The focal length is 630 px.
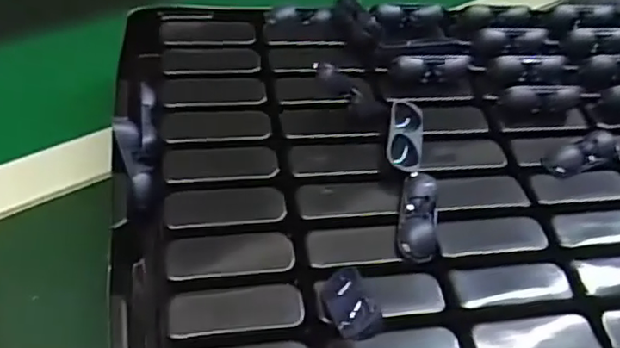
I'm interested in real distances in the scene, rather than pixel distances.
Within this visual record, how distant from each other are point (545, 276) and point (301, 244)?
13.1 cm

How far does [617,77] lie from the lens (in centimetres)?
45.3

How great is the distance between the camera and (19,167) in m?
0.42

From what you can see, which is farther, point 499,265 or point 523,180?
point 523,180

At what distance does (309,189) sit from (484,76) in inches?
6.51

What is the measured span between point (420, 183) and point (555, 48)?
7.97 inches

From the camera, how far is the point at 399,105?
1.320 feet

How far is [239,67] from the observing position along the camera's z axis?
0.42 meters

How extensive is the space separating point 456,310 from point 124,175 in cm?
19.4

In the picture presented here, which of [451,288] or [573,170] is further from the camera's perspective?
[573,170]

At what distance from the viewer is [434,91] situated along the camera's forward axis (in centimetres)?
43.3

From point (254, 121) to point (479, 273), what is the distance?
0.527 feet

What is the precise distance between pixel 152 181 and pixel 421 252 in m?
0.16

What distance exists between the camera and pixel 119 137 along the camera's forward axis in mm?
364

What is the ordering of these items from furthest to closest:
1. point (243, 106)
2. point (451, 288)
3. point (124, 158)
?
1. point (243, 106)
2. point (124, 158)
3. point (451, 288)

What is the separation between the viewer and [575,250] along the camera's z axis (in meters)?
0.35

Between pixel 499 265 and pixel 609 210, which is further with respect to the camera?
pixel 609 210

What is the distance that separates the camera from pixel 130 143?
0.37 metres

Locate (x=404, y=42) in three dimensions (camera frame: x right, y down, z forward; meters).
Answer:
(0.066, -0.092, 0.442)

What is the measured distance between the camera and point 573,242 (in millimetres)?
357

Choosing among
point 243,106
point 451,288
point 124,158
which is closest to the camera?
point 451,288

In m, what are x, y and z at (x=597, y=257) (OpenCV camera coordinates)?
(0.160, 0.047, 0.352)

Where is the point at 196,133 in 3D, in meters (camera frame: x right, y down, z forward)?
(-0.068, -0.025, 0.381)
